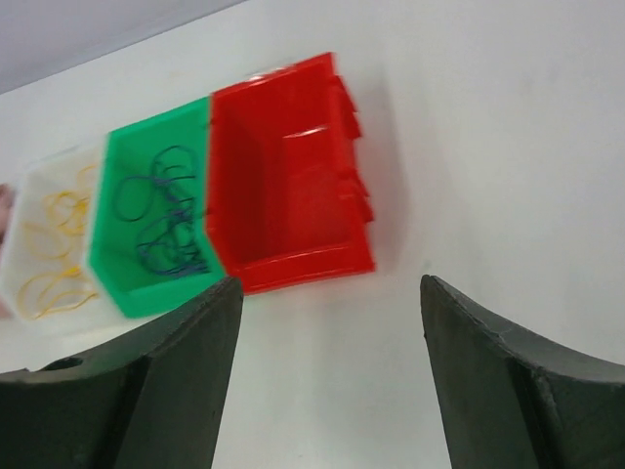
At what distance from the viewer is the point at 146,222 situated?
435mm

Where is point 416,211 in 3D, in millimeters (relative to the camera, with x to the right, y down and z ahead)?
(88, -19, 353)

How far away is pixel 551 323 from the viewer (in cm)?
28.2

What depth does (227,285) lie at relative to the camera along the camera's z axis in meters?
0.132

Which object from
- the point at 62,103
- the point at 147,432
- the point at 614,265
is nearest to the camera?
the point at 147,432

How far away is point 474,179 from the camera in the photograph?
343 mm

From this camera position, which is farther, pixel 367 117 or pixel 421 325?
pixel 367 117

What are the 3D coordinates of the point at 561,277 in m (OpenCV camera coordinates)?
(0.177, 0.031, 0.290)

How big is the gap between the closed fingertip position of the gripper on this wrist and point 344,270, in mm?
181

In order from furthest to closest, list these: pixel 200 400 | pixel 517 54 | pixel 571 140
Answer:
pixel 517 54, pixel 571 140, pixel 200 400

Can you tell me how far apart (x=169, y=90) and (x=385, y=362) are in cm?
43.4

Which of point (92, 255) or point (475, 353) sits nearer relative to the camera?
point (475, 353)

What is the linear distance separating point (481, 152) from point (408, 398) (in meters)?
0.206

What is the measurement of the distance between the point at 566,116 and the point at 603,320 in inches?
6.49

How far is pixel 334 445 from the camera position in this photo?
0.312m

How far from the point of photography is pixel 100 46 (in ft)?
2.124

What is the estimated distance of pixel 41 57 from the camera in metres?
0.675

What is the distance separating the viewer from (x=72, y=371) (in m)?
0.069

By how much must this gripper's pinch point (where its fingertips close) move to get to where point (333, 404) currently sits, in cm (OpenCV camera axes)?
(1.1, 11.3, 17.4)

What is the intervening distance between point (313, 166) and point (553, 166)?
208 millimetres

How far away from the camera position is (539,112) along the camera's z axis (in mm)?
340

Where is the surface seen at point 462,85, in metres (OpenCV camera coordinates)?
(0.138, -0.136, 0.379)

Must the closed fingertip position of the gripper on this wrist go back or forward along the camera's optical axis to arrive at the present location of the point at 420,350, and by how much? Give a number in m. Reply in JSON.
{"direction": "forward", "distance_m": 0.162}

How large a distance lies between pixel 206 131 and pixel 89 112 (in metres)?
0.321

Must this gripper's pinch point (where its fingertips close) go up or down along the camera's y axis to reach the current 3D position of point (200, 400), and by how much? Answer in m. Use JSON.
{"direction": "down", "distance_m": 0.023}

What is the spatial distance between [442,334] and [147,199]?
0.389 meters
